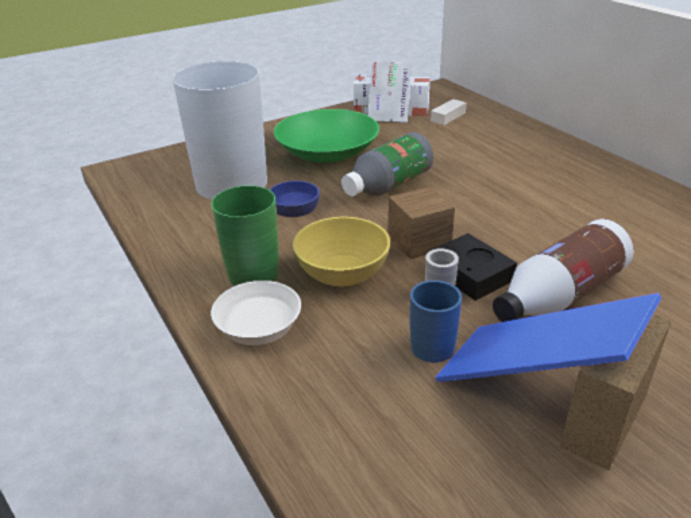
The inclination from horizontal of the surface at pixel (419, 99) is 90 degrees.
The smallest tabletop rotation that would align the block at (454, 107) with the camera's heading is 42 degrees.
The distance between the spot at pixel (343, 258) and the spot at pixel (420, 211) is 0.109 metres.
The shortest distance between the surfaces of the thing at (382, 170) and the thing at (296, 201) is 0.032 metres.
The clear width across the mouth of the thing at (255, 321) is 0.091 metres.
